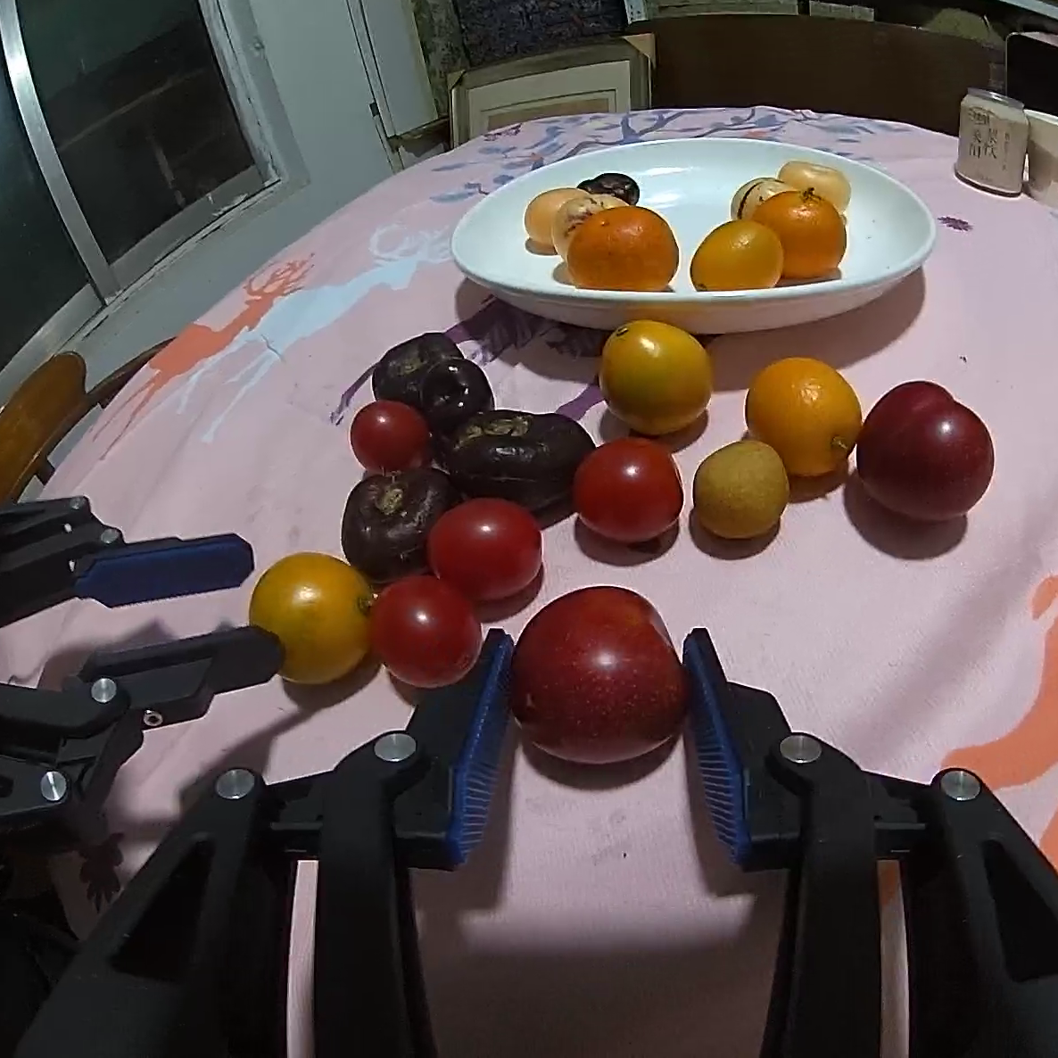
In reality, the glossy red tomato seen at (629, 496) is 3.0 cm wide.
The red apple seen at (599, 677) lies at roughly 10.3 cm from the camera.
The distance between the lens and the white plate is 33.1 cm.
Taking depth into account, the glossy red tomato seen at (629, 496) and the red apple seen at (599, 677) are 5.6 cm apart.
